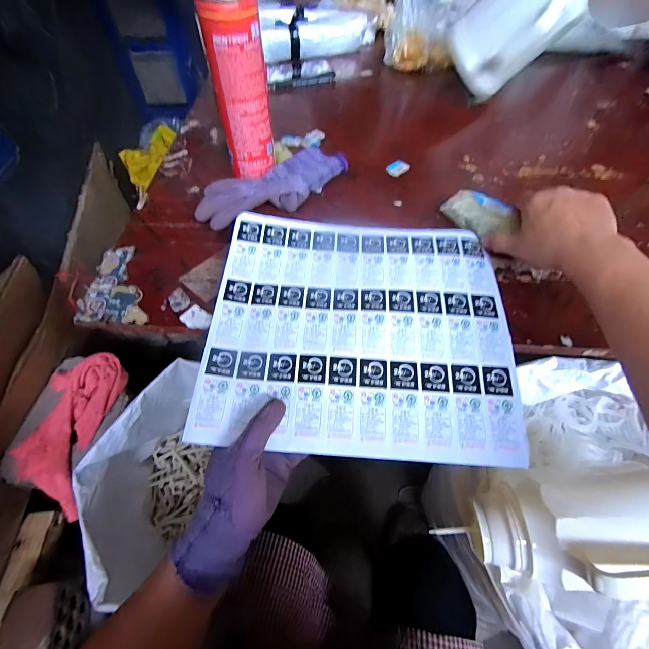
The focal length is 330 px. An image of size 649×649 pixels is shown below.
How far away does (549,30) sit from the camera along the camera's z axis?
457 millimetres

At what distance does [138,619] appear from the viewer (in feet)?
0.797

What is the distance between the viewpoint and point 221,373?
1.075 ft

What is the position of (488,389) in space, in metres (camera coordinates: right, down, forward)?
(0.160, 0.065, 0.321)

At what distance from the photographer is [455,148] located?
55.2 cm

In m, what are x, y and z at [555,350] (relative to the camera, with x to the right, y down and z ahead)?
(0.235, 0.027, 0.337)

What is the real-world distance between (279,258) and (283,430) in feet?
0.665

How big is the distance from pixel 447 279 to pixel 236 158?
0.313m

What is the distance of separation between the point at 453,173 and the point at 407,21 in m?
0.319

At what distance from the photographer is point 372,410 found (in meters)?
0.314

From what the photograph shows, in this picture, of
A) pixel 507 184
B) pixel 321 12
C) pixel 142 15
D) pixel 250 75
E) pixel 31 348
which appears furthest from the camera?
pixel 142 15

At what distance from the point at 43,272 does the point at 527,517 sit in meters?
0.864

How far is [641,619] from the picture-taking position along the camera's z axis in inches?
13.32

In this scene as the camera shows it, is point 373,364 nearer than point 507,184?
Yes

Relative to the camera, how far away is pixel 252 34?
351 millimetres

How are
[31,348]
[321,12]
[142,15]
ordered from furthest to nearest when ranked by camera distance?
1. [142,15]
2. [321,12]
3. [31,348]

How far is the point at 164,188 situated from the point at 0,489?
0.529 m

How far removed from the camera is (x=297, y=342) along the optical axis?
34.7cm

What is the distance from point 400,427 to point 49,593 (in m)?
0.593

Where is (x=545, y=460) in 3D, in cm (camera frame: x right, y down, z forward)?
(33.9, 21.0, 49.9)

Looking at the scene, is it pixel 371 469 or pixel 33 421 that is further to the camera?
pixel 371 469

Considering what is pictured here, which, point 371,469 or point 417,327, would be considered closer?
point 417,327

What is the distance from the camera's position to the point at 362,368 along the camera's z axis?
33.4 centimetres
